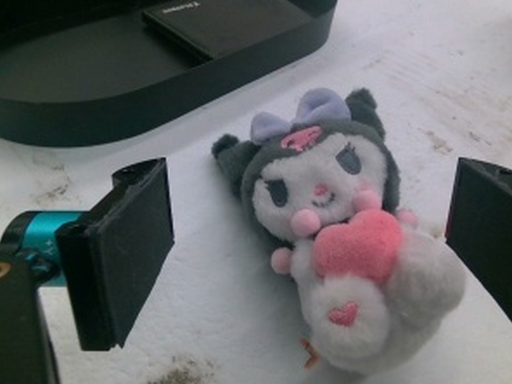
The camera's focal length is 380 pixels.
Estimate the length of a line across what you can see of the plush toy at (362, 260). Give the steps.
Physical size ≈ 10.3 cm
Opposite edges: (293, 120), (409, 356)
Apparent size = sqrt((409 - 293)^2 + (356 - 120)^2) = 263 px
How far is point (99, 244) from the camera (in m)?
0.067
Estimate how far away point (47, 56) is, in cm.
25.6
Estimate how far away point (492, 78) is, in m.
0.314
